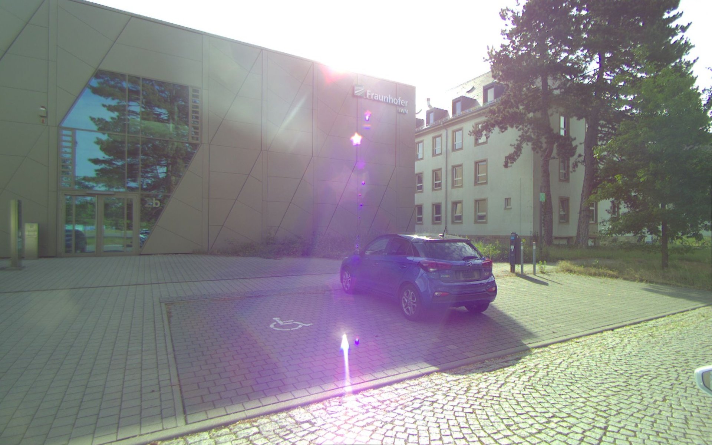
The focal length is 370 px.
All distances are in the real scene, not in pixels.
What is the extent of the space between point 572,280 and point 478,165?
25.9 m

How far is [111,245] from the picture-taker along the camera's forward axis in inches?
595

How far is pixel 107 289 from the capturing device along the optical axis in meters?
8.07

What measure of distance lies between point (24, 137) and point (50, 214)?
2886 millimetres

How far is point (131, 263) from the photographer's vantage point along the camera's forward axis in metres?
12.3

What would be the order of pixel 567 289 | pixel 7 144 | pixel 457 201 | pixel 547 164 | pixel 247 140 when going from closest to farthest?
pixel 567 289, pixel 7 144, pixel 247 140, pixel 547 164, pixel 457 201

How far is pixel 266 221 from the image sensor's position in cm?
1837

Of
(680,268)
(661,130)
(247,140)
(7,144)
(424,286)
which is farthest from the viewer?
(247,140)

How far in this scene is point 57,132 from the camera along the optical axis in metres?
14.3

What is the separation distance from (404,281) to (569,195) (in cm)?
3071

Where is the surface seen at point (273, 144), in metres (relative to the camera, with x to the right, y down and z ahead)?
(-4.33, -3.95, 18.58)

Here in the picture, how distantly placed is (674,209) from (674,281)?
109 inches

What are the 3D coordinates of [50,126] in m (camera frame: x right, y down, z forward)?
(-11.91, -3.66, 14.11)

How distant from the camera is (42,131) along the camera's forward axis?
1400 centimetres

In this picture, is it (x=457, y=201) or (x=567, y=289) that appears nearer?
(x=567, y=289)

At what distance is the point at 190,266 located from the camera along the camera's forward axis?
38.5 ft

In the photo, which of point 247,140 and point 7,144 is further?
point 247,140

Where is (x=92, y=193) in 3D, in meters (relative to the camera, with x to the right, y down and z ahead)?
(-10.80, -1.22, 14.80)

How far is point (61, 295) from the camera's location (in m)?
7.26

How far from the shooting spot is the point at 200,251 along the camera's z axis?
16.0 meters

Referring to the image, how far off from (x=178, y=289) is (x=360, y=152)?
1459 cm

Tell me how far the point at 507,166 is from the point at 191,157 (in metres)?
24.8

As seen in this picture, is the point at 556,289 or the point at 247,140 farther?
the point at 247,140
